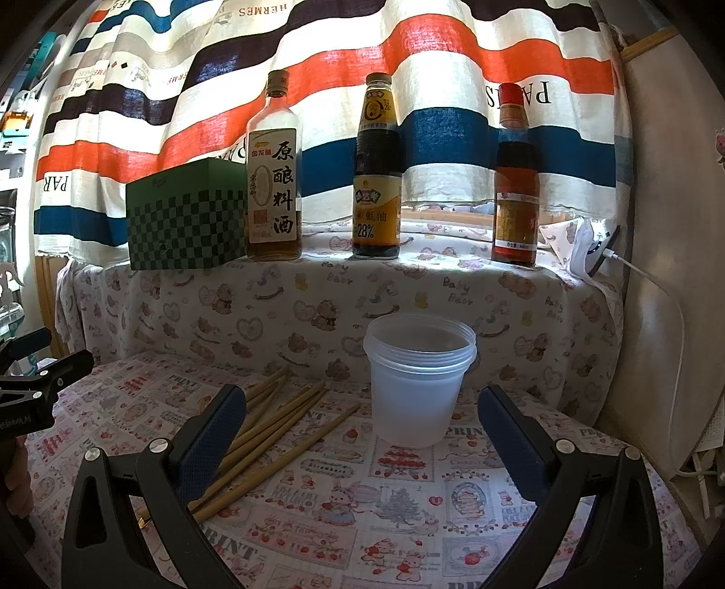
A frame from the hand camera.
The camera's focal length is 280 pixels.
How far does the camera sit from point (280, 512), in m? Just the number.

0.153

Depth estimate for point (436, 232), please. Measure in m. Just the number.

0.389

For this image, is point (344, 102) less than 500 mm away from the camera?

yep

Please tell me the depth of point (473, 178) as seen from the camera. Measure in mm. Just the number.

254

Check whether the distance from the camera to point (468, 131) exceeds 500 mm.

nope

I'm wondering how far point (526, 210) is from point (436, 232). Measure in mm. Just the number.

140

